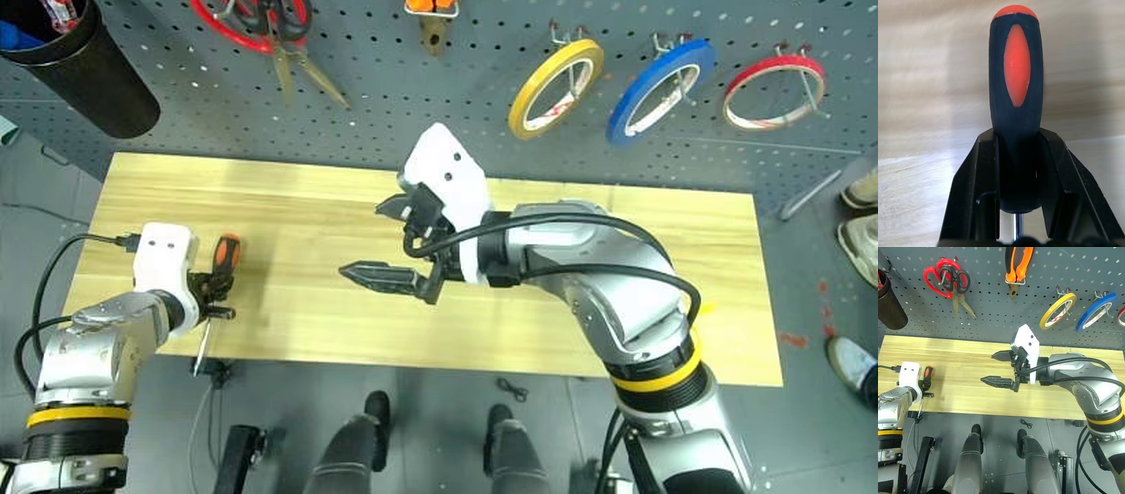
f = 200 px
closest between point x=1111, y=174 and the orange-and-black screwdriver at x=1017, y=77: The orange-and-black screwdriver at x=1017, y=77.
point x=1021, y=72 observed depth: 3.3 inches.
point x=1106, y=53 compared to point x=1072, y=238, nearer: Point x=1072, y=238.
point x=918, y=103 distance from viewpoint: 4.9 inches.
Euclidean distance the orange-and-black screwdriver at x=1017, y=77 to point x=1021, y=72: 0.1 inches.
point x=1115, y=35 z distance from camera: 4.8 inches.
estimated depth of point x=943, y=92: 4.9 inches.
